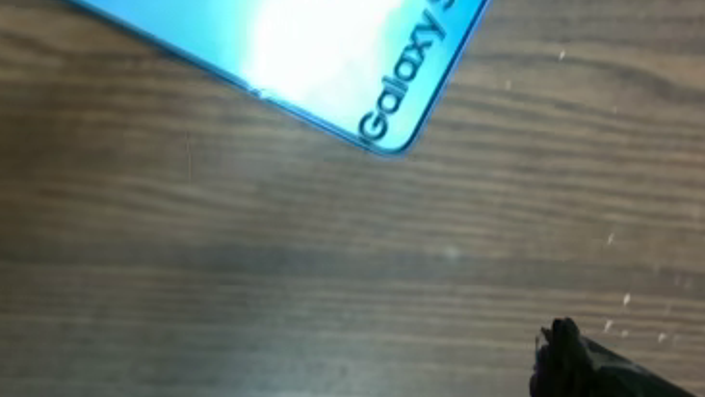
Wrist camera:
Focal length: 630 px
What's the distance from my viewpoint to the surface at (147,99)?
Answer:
Roughly 18.5 centimeters.
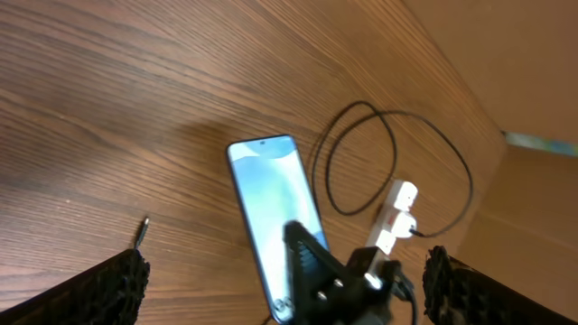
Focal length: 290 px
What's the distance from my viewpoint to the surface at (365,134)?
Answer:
Roughly 51.6 centimeters.
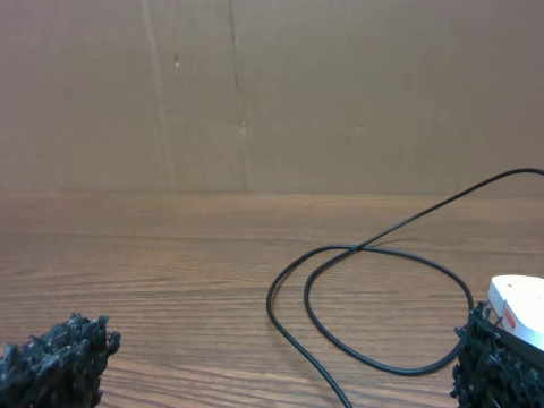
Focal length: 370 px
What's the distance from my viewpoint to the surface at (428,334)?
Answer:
Roughly 33.2 centimeters.
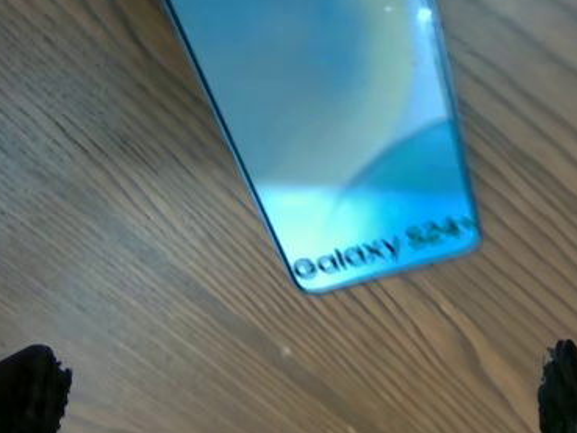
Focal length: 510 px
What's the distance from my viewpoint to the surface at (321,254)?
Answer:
Roughly 19.5 centimeters.
